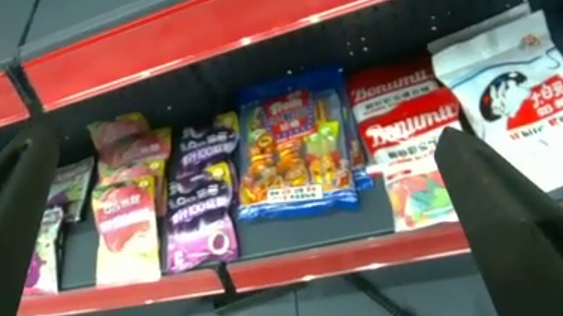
Q: distance between the spot at (x=337, y=162) and the spot at (x=286, y=30), in mm? About 368 millimetres apart.
Looking at this photo, what's the depth of the spot at (x=144, y=307), in mm? 1083 millimetres from the camera.
Is the distance from the camera to the spot at (x=33, y=99) smaller than the distance from the camera to the spot at (x=417, y=116)? True or false? True.
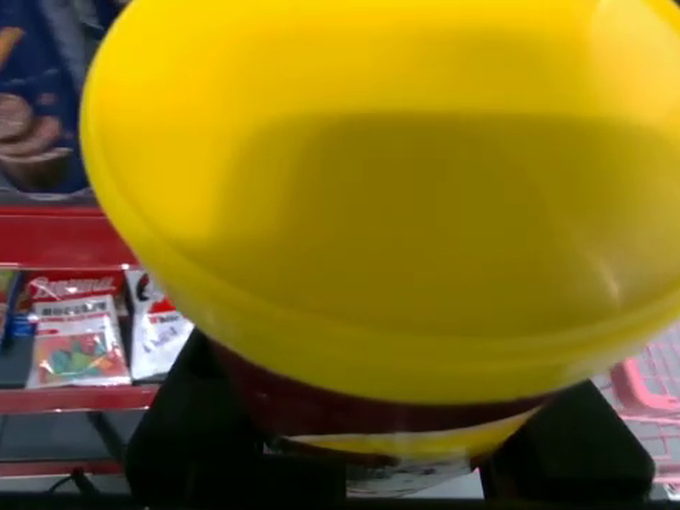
Q: distance between the spot at (x=9, y=111) and the spot at (x=7, y=380), in mm? About 531 millimetres apart.
Looking at this photo, what's the depth of the spot at (x=81, y=459), in mm? 889 millimetres from the camera.
Is the distance from the camera to the spot at (x=7, y=380) smaller than the distance from the camera to the spot at (x=9, y=111)? True or false? False.
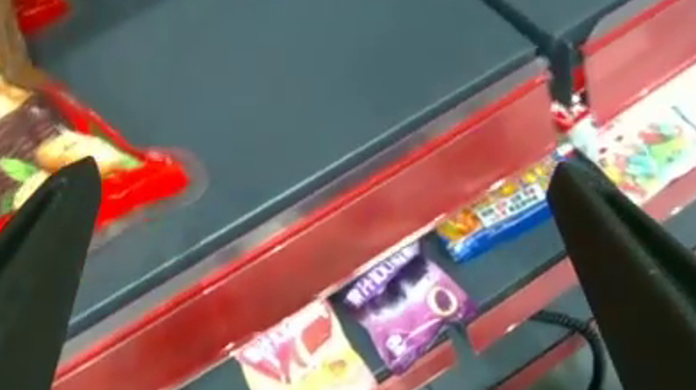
Q: distance between the spot at (x=153, y=103) and the spot at (x=139, y=176), in mm? About 47 millimetres apart.
Looking at this photo, what's the depth of the spot at (x=402, y=202), in mm? 238 millimetres from the camera.
Is the distance from the camera to the spot at (x=281, y=78) smaller than the distance from the camera to the spot at (x=139, y=176)? True or false? False.
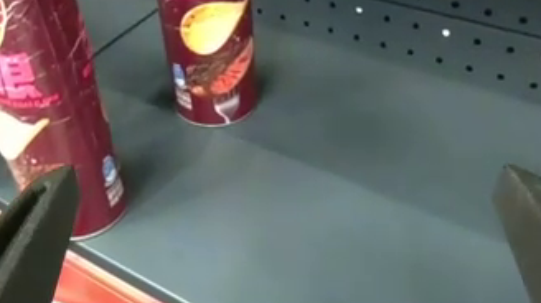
Q: distance between the spot at (x=510, y=37) and the spot at (x=497, y=33), in mm? About 10 millimetres apart.
Looking at this photo, what's the depth of the spot at (x=375, y=285), in mm? 314 millimetres from the camera.
Is the distance from the camera to the spot at (x=355, y=71) smaller than the distance from the camera to the spot at (x=439, y=185)? True or false? False.
